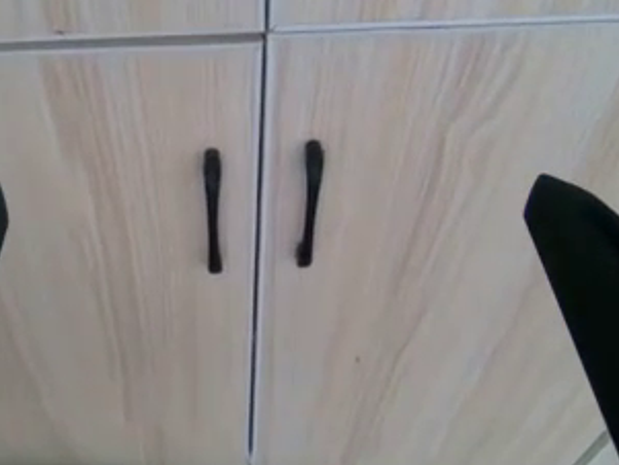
[INFO] depth gap pixel (256, 352) vs pixel (237, 91): 9.8 inches
[INFO] more distant of pixel (340, 99) / pixel (13, 48): Pixel (340, 99)
[INFO] Euclidean pixel (256, 352)–pixel (179, 134): 11.9 inches
[INFO] estimated depth of pixel (179, 134): 18.2 inches
[INFO] distance camera to pixel (455, 1): 16.7 inches
[INFO] pixel (301, 99) distance from lens: 18.0 inches
